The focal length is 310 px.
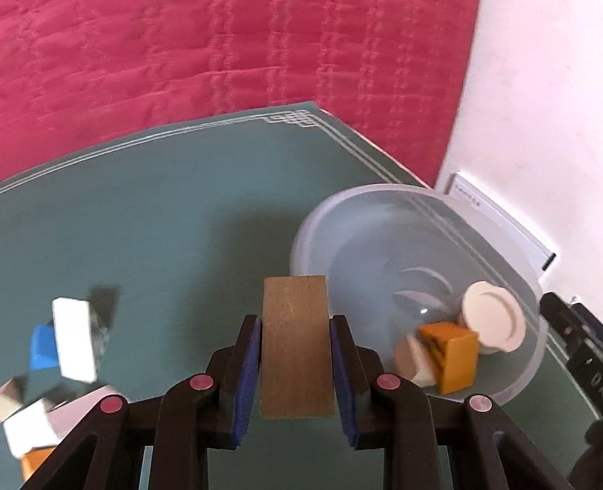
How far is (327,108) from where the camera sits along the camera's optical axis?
1.832ft

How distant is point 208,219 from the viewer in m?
0.283

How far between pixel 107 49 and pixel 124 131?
0.138 m

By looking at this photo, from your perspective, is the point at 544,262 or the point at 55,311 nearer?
the point at 55,311

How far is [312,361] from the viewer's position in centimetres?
10.4

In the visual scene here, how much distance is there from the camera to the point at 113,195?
299 millimetres

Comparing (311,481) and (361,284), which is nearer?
(311,481)

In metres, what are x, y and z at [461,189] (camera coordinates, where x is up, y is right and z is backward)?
(0.172, 0.501, -0.859)

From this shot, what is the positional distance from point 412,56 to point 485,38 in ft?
0.949

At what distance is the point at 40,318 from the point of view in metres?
0.183

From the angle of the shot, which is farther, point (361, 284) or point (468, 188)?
point (468, 188)

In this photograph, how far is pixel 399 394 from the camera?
0.068 meters

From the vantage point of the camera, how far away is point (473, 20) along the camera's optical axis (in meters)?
0.555

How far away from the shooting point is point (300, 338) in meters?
0.109

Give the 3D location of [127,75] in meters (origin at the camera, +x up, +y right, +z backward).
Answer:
(0.250, -0.257, -0.349)

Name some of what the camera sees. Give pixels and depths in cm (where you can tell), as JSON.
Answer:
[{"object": "brown wooden block", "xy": [295, 344], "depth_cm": 10.7}, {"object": "clear bowl", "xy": [349, 213]}]

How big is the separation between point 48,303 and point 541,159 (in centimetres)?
97.2

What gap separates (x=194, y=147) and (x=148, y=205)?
13.0 centimetres
